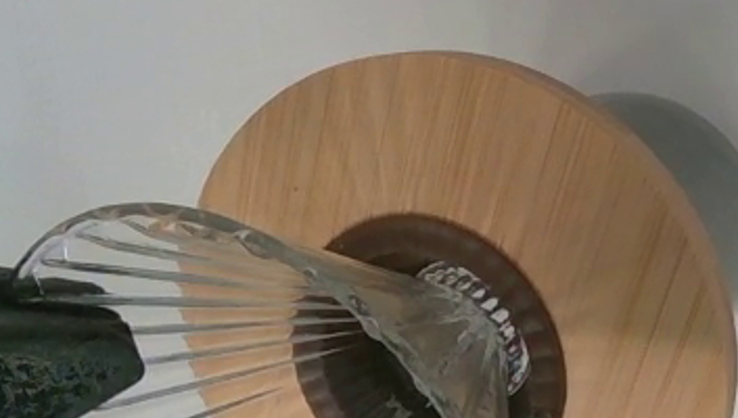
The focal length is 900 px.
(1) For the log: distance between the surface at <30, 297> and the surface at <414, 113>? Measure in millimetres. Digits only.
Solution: 70
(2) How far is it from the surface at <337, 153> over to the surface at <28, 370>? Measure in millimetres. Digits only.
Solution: 66
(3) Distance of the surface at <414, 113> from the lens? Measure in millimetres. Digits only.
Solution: 166
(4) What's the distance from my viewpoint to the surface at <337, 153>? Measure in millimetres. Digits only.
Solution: 176
